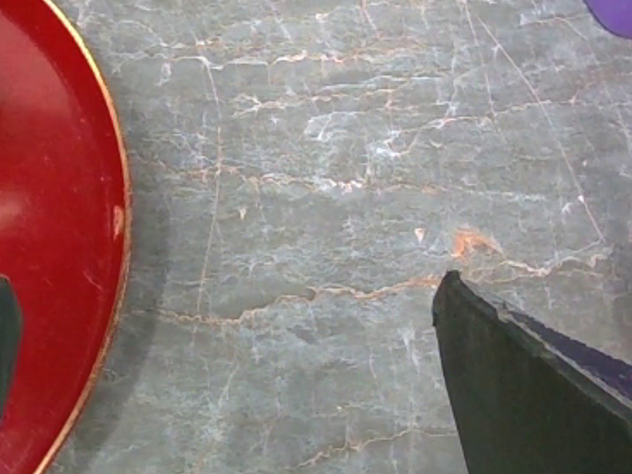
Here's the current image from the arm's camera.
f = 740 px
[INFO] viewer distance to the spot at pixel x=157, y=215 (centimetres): 29
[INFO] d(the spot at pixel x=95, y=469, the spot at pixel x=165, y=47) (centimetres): 18
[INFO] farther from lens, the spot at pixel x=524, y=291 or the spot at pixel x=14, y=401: spot at pixel x=524, y=291
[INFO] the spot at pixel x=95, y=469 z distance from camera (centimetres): 26
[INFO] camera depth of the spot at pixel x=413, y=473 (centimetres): 28
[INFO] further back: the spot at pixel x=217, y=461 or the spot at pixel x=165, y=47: spot at pixel x=165, y=47
